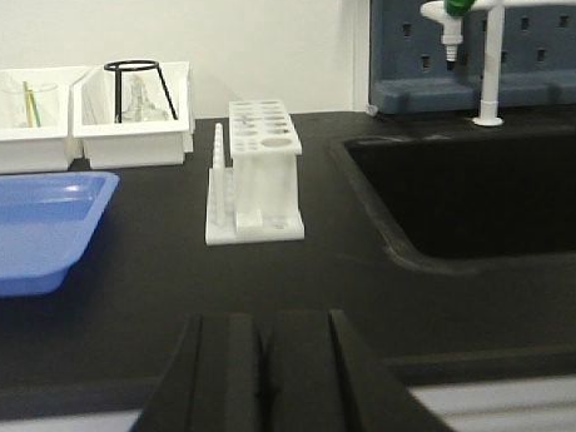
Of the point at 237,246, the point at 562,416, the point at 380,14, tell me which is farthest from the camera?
the point at 380,14

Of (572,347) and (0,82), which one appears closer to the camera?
(572,347)

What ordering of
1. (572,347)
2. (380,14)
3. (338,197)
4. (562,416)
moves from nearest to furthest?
(572,347), (562,416), (338,197), (380,14)

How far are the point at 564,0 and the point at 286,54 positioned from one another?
0.447 meters

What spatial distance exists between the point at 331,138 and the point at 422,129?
15.4 cm

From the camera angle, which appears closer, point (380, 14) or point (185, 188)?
point (185, 188)

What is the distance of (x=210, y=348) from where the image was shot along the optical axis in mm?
108

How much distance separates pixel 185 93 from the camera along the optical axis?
0.859 meters

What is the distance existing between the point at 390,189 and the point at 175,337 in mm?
585

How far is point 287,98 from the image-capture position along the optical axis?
3.730ft

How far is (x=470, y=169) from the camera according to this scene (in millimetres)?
985

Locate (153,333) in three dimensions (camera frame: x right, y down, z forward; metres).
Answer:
(-0.102, 0.090, 0.477)

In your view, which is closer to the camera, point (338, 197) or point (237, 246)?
point (237, 246)

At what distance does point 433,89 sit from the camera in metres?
1.068

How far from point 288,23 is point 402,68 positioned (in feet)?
0.713

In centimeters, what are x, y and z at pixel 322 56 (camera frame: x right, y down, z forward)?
(6.4, -28.6, 111.6)

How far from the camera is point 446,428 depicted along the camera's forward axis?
0.086 metres

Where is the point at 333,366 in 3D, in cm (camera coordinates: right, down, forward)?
(0.8, 2.5, 10.4)

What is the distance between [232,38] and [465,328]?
0.765 meters

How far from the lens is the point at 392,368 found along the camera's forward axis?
1.443 feet

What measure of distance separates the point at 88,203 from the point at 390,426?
2.279 feet

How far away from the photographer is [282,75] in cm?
112.1

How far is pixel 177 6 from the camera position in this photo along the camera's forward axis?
3.477 ft
